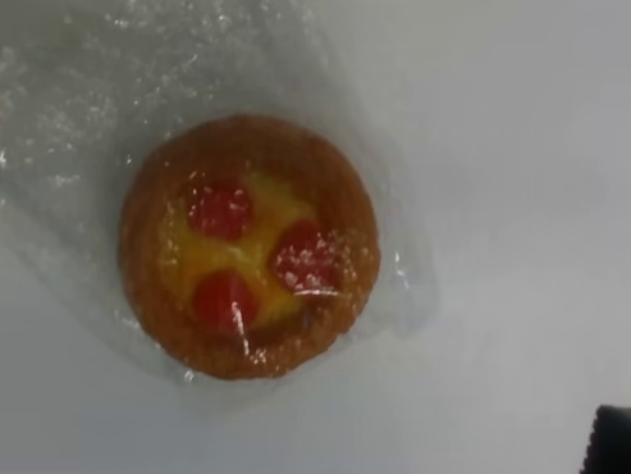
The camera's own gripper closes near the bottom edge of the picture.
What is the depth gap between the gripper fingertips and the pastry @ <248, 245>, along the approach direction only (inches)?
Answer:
3.8 inches.
